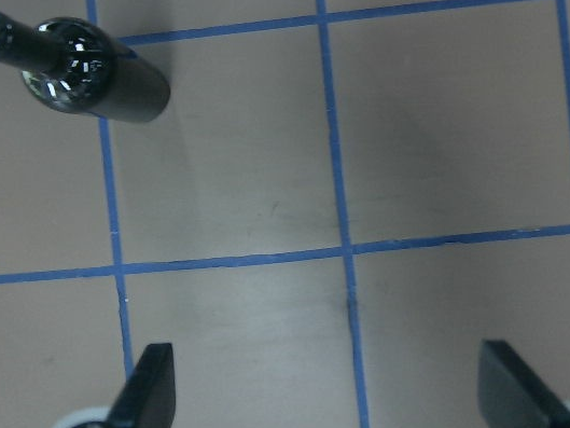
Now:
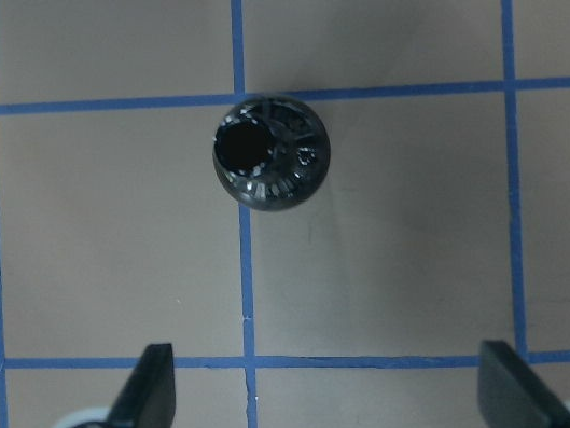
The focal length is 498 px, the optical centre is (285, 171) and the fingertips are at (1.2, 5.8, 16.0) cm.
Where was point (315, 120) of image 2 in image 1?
[107, 42]
